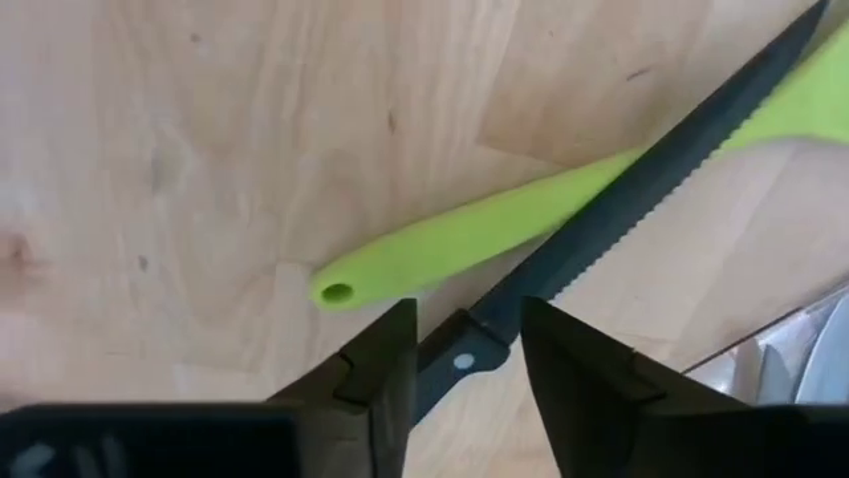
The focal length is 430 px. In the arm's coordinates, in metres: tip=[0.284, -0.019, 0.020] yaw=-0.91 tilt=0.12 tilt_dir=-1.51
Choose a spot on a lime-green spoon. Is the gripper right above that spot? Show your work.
Lime-green spoon: at (463, 239)
Spot straight below the gripper: (455, 277)
Gap right in the picture ~ 0.001 m
Gap up in the picture ~ 0.016 m
Picture right, in the arm's axes = (cos(yaw), sin(yaw)) = (cos(-0.91), sin(-0.91)) = (0.614, -0.790)
Picture up, in the arm's axes = (-sin(yaw), cos(yaw)) = (0.790, 0.614)
Move = gap right * picture right + gap up * picture up = 0.001 * (0.614, -0.790) + 0.016 * (0.790, 0.614) = (0.013, 0.009) m
New position = tip + move = (0.284, -0.019) + (0.013, 0.009) = (0.297, -0.010) m
Length of the move = sqrt(0.013**2 + 0.009**2) = 0.016 m
Lined up (within 0.02 m)? 0.016 < 0.02, so yes
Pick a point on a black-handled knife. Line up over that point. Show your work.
Black-handled knife: at (637, 186)
Spot straight below the gripper: (455, 277)
Gap right in the picture ~ 0.043 m
Gap up in the picture ~ 0.030 m
Picture right, in the arm's axes = (cos(yaw), sin(yaw)) = (cos(-0.91), sin(-0.91)) = (0.614, -0.790)
Picture up, in the arm's axes = (-sin(yaw), cos(yaw)) = (0.790, 0.614)
Move = gap right * picture right + gap up * picture up = 0.043 * (0.614, -0.790) + 0.030 * (0.790, 0.614) = (0.050, -0.016) m
New position = tip + move = (0.284, -0.019) + (0.050, -0.016) = (0.334, -0.035) m
Length of the move = sqrt(0.050**2 + (-0.016)**2) = 0.052 m
Lined up to begin with (within 0.02 m)? 0.052 >= 0.02, so no
